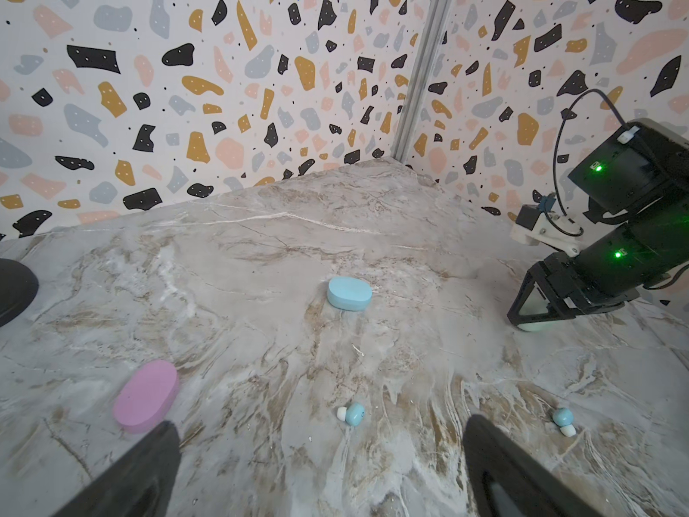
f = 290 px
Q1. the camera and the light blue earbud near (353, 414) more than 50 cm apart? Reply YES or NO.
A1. NO

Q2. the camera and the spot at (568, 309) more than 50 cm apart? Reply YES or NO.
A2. NO

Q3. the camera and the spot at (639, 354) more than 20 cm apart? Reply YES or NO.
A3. YES

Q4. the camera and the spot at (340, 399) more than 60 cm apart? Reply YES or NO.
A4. NO

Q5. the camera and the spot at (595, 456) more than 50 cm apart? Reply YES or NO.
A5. NO

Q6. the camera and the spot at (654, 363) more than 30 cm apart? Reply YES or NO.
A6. YES

